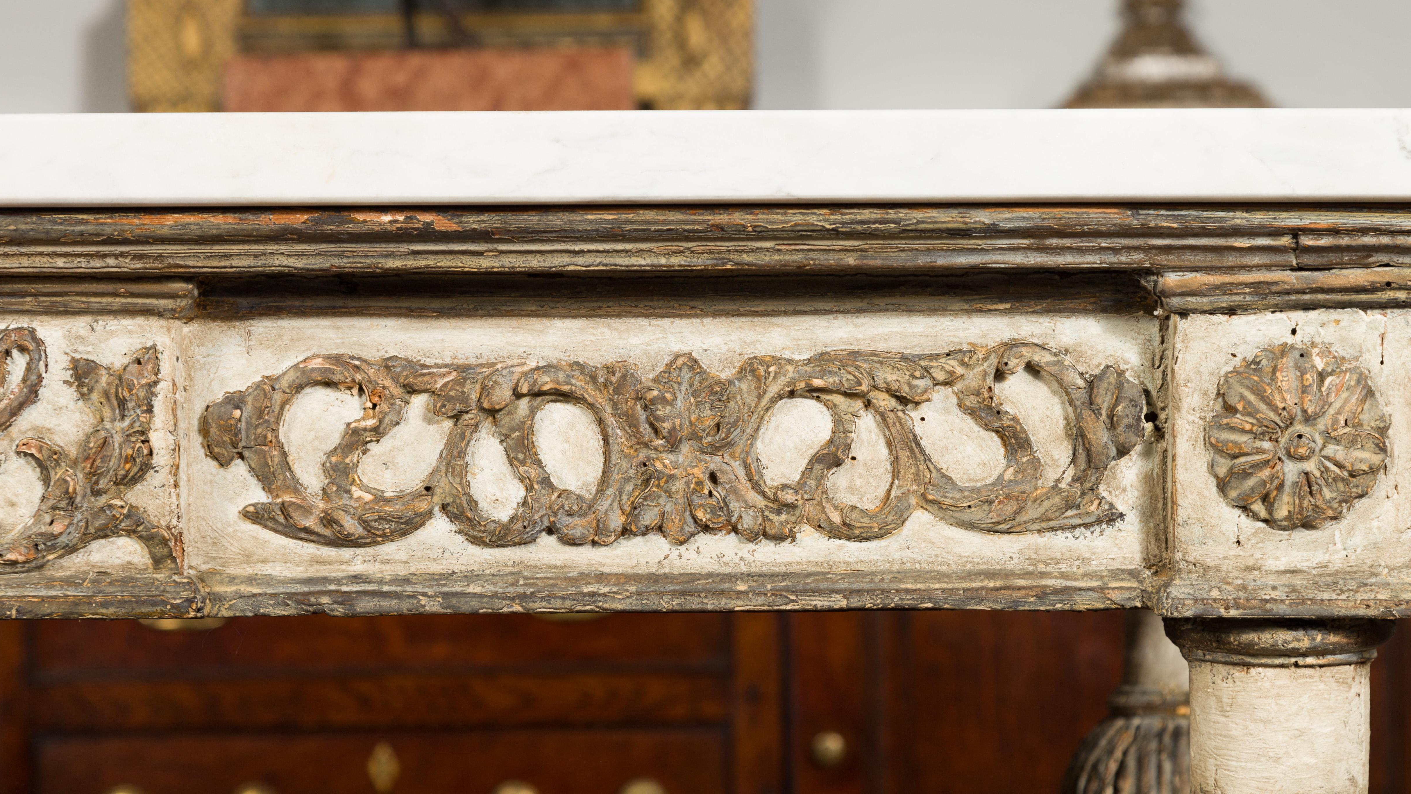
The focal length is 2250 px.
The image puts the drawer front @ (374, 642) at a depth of 4.3 feet.
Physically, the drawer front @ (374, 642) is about 1.3 feet in length.
